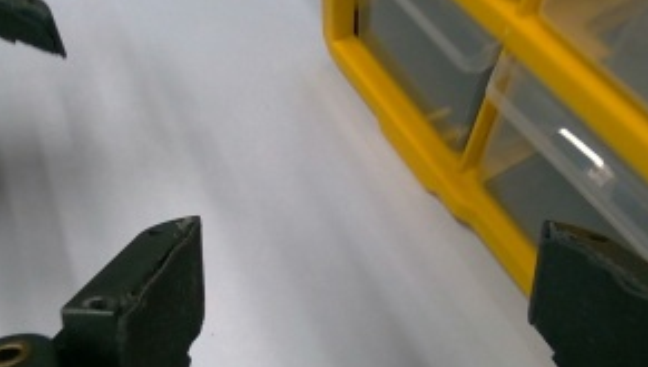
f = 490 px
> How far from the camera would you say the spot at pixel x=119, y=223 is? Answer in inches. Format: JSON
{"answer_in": 10.6}
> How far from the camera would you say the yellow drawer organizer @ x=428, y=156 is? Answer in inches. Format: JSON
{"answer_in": 10.2}
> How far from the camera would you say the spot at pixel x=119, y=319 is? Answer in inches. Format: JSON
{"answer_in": 2.5}
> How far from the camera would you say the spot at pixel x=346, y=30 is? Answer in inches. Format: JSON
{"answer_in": 12.1}
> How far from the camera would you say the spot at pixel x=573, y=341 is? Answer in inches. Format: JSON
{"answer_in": 3.3}
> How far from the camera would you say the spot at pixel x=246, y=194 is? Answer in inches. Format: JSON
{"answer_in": 11.0}
